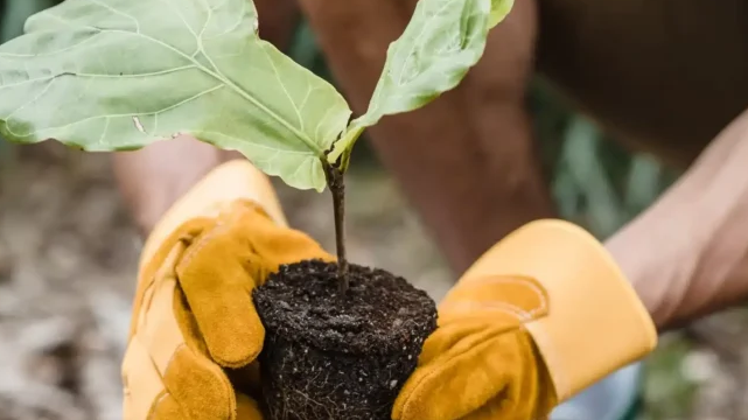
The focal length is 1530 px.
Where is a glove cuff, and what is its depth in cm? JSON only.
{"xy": [575, 301], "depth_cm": 81.1}
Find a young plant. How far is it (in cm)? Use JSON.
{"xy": [277, 133], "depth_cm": 73.4}
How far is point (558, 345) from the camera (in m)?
0.805
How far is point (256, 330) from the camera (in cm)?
74.9
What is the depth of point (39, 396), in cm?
128.1
